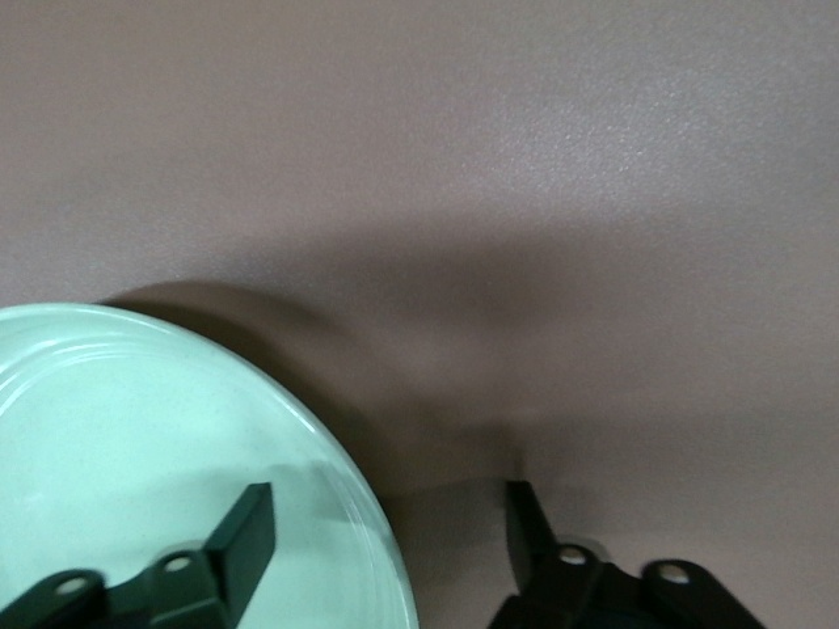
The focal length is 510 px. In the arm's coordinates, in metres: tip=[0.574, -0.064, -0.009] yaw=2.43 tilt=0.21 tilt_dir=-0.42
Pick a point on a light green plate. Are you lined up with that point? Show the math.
Light green plate: pixel (133, 419)
Where the gripper would land: (389, 501)
Gap right in the image ≈ -0.079 m
Gap up in the image ≈ 0.028 m
Image right, in the arm's axes = (cos(yaw), sin(yaw)) = (cos(2.43), sin(2.43)) = (-0.757, 0.653)
Image up, in the arm's axes = (-sin(yaw), cos(yaw)) = (-0.653, -0.757)
Move = gap right * image right + gap up * image up = -0.079 * (-0.757, 0.653) + 0.028 * (-0.653, -0.757) = (0.042, -0.073) m
Goal = tip + move = (0.574, -0.064) + (0.042, -0.073) = (0.616, -0.137) m
Length of the move = sqrt(0.042^2 + (-0.073)^2) = 0.084 m
Lined up (within 0.02 m)? 0.084 >= 0.02, so no
